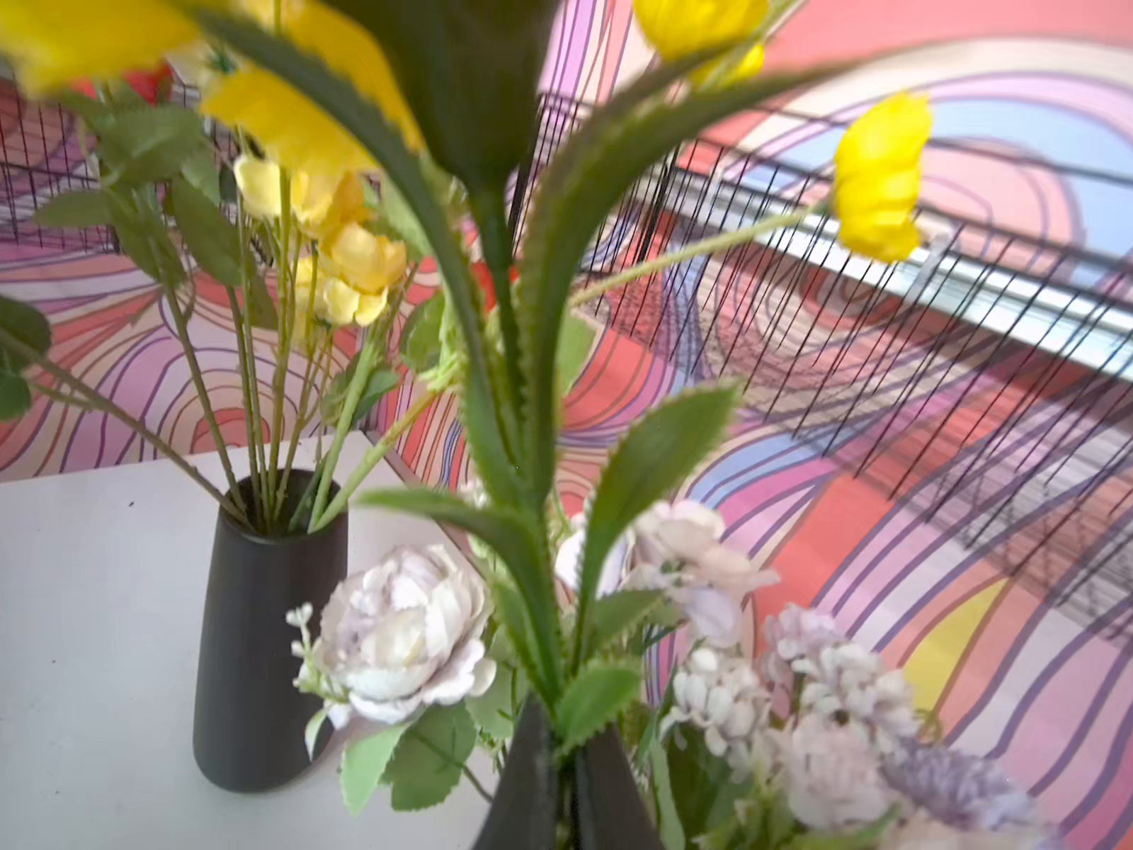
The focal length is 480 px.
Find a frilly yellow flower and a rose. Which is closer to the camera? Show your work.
Frilly yellow flower: at (878, 178), depth ≈ 12.4 cm
Rose: at (401, 659), depth ≈ 15.0 cm
Depths: 12.4 < 15.0
Answer: frilly yellow flower
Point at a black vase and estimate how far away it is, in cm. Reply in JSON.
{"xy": [269, 574], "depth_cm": 28.7}
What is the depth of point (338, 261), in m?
0.27
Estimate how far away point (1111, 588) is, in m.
0.27
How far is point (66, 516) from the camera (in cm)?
48.2
